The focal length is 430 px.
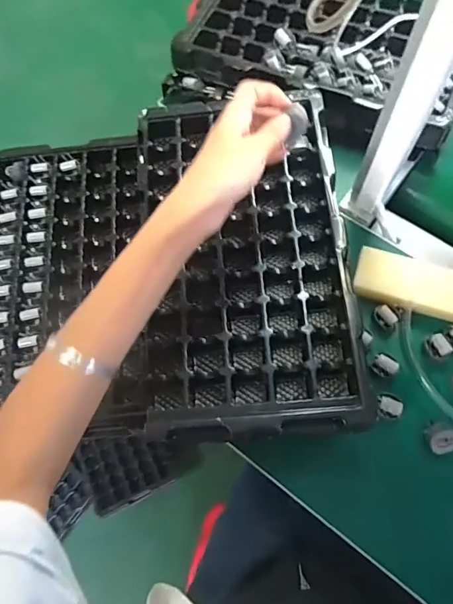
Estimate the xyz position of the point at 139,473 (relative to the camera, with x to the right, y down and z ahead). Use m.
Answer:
(-0.217, 0.426, 1.074)

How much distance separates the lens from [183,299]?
41.4 cm

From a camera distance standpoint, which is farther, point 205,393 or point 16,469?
point 205,393

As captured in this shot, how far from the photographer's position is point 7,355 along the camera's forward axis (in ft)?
1.583

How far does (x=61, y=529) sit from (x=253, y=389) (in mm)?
1017

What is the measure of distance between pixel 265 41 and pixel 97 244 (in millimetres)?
343

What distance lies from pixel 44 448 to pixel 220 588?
29.5 centimetres

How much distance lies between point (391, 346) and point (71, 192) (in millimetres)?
419

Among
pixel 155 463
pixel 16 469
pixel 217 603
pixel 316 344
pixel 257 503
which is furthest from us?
pixel 155 463

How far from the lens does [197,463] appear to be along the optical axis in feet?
3.751

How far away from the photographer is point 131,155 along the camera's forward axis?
0.547 metres

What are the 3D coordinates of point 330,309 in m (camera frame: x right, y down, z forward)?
(0.098, 0.007, 0.406)

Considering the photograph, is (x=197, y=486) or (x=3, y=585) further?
(x=197, y=486)

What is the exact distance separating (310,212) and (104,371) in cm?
25.5

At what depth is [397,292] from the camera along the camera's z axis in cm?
46.5

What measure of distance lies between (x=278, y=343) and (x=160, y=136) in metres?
0.274

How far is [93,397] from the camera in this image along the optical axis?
12.97 inches

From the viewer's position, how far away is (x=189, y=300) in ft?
1.359

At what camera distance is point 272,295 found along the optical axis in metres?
0.407

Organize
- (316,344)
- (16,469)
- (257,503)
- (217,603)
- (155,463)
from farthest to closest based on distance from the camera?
(155,463) > (257,503) > (217,603) > (316,344) > (16,469)

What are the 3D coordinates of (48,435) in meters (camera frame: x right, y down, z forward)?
(-0.126, 0.094, 0.306)

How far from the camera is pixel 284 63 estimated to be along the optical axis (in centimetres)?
54.1

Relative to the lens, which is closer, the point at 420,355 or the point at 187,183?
the point at 187,183
